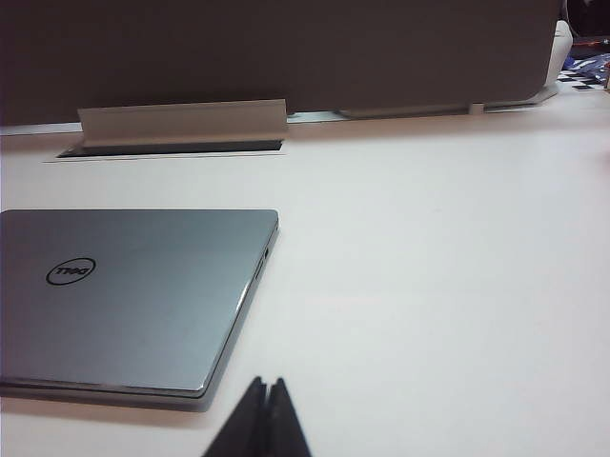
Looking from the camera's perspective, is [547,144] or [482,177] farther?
[547,144]

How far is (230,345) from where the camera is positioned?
30.7 cm

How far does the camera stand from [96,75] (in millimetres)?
753

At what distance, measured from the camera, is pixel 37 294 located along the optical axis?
0.355m

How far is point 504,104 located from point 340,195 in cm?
42.9

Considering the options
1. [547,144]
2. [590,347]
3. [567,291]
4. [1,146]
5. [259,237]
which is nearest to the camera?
[590,347]

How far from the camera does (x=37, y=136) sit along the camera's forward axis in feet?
2.720

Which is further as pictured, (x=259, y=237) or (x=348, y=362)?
(x=259, y=237)

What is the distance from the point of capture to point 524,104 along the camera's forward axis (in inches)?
30.33

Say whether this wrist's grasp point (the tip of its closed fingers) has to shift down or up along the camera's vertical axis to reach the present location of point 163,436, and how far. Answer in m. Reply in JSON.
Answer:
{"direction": "down", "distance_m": 0.087}

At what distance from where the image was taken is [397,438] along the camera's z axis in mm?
246

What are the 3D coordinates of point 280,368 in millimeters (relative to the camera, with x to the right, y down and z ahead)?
(-20, 97, 295)

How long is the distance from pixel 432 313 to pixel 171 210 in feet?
0.949

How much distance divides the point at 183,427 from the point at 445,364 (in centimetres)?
17.1

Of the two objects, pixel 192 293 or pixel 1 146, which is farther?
pixel 1 146

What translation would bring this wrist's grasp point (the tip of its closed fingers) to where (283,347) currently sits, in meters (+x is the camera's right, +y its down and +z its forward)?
(-0.011, 0.049, 0.217)

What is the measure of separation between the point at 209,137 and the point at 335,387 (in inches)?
22.45

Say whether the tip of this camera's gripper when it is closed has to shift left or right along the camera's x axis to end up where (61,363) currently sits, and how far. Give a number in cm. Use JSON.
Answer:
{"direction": "left", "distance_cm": 15.6}

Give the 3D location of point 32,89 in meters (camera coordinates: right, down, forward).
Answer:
(-0.498, -0.246, 0.779)

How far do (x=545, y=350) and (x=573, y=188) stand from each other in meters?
0.273

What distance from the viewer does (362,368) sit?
0.952ft

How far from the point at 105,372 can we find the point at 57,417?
4.0cm

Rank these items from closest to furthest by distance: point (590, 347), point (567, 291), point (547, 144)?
point (590, 347) → point (567, 291) → point (547, 144)

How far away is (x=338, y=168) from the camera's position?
1.933 feet

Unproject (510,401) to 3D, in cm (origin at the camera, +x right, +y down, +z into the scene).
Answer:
(12.0, 10.5, 26.1)

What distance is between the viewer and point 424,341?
30.8 cm

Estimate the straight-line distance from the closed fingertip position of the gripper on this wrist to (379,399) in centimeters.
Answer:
19.4
